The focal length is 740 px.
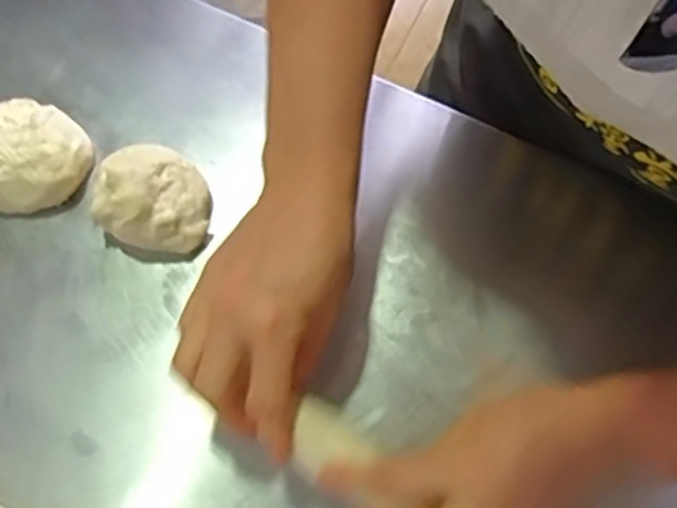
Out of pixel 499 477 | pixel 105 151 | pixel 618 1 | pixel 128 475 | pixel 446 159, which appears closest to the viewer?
pixel 618 1

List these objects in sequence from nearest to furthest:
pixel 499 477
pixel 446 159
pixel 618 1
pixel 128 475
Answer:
pixel 618 1 → pixel 499 477 → pixel 128 475 → pixel 446 159

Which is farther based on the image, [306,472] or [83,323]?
[83,323]

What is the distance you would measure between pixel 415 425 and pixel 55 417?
23.0 centimetres

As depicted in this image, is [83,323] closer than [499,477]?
No

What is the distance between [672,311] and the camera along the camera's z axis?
542 millimetres

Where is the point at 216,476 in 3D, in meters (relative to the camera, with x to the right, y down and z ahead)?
(-0.076, 0.138, 0.462)

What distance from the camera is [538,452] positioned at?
1.202 ft

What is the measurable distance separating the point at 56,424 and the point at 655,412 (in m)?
0.35

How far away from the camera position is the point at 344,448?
1.295 feet

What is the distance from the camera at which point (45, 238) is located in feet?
1.65

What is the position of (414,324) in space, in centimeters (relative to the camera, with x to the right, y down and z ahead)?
(4.9, 4.5, 47.6)

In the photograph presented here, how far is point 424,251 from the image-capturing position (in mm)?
492

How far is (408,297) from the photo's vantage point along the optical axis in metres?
0.48

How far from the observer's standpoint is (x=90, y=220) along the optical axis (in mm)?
506

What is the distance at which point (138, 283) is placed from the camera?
1.638 ft

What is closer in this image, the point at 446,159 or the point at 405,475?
the point at 405,475

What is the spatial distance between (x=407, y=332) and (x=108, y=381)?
19.9 cm

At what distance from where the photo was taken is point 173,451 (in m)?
0.47

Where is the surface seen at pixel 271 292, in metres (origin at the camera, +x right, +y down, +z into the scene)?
(-0.033, 0.019, 0.365)

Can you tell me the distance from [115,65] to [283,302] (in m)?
0.28

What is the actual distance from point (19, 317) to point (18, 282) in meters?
0.02

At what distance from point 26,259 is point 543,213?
37.4 cm
